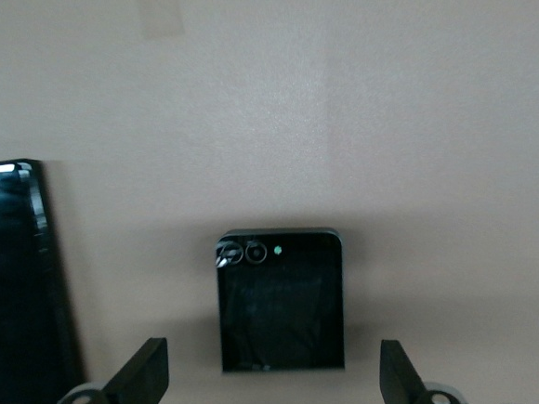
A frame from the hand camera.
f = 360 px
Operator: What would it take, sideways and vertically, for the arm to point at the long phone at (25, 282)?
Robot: Left 5.7 inches, then up 0.7 inches.
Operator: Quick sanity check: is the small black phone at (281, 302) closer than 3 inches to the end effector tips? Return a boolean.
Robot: True
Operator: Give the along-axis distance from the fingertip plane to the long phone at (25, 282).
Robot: 1.6 inches.
